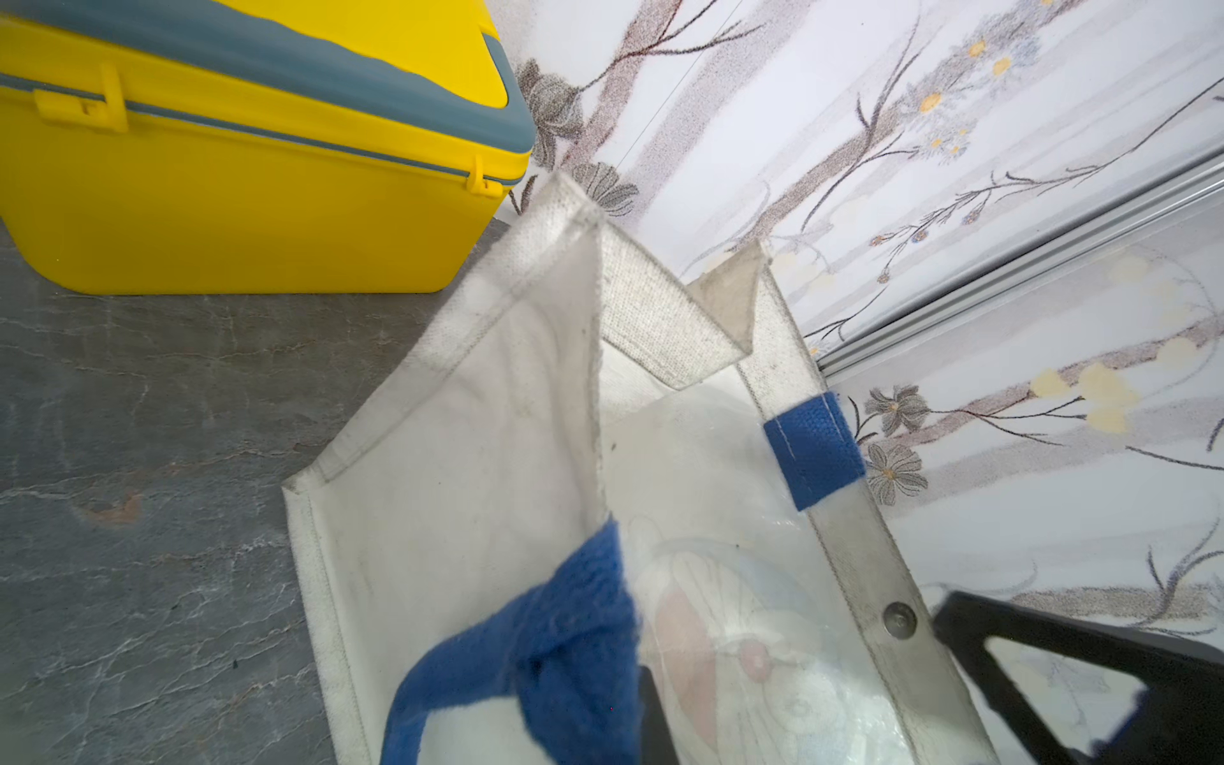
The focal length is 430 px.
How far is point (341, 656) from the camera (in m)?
0.210
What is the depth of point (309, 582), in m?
0.215
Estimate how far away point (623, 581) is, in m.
0.071
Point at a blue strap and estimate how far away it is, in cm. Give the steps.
Location: (809, 434)
Opposite edges: (780, 466), (851, 434)
Size in the image = √((851 - 780)² + (466 - 434)²) = 78 px
Physical size ≈ 3.5 cm
Distance = focal length · physical size / size in the image = 430 · 3.5 / 78 = 19.3 cm
